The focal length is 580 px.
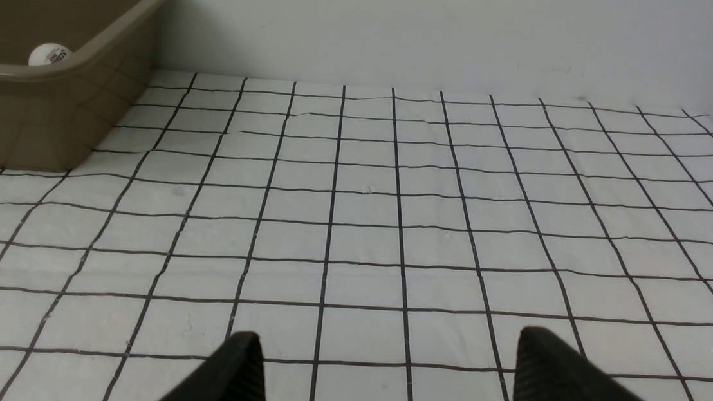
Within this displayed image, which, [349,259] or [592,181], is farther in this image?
[592,181]

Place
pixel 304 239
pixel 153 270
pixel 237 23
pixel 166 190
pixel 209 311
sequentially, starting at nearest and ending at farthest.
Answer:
pixel 209 311
pixel 153 270
pixel 304 239
pixel 166 190
pixel 237 23

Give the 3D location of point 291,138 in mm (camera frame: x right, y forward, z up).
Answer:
(-55, 498, 52)

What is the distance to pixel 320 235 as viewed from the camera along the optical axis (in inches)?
15.32

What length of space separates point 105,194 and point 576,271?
1.063ft

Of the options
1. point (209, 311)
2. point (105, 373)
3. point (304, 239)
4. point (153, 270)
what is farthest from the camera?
point (304, 239)

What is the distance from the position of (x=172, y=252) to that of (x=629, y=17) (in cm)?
45.1

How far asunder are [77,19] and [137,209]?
0.853 feet

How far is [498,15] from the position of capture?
0.547m

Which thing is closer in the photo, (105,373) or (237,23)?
(105,373)

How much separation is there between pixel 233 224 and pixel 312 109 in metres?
0.189

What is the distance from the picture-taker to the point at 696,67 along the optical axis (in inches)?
22.06

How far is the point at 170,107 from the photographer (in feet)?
1.747

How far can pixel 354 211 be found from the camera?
0.414 meters

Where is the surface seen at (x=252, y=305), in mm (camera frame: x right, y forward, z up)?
(-59, 334, -60)

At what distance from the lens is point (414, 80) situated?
0.589 meters

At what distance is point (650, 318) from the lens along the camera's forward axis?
338mm

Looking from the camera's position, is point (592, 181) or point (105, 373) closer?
point (105, 373)

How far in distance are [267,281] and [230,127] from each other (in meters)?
0.204

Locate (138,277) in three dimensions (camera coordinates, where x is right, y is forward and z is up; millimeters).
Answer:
(-128, 348, -46)

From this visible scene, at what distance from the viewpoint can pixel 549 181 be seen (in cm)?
45.7

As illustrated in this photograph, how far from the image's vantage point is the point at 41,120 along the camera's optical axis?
405 millimetres

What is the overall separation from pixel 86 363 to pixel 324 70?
1.239 ft
